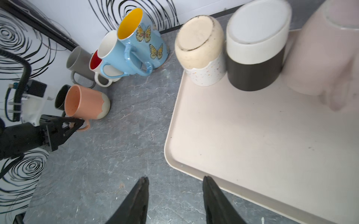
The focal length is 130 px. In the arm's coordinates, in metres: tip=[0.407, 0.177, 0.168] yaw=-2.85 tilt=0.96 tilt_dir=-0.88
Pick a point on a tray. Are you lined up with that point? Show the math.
Tray: at (242, 145)
Spot straight below the gripper: (215, 172)
Gap right in the picture ≈ 0.051 m
Gap up in the picture ≈ 0.040 m
Picture right, in the arm's axes = (cos(yaw), sin(yaw)) = (cos(-2.85), sin(-2.85)) = (-0.958, -0.287)
Picture up, in the arm's axes = (-sin(yaw), cos(yaw)) = (0.287, -0.958)
Move = gap right × picture right + gap up × picture up = 0.051 × (-0.958, -0.287) + 0.040 × (0.287, -0.958) = (-0.037, -0.053) m
Goal = tip + move = (0.407, 0.177) + (-0.037, -0.053) = (0.370, 0.124) m
Distance to move = √((-0.037)² + (-0.053)²) = 0.065 m
Lined up (within 0.02 m)? 0.065 ≥ 0.02, so no
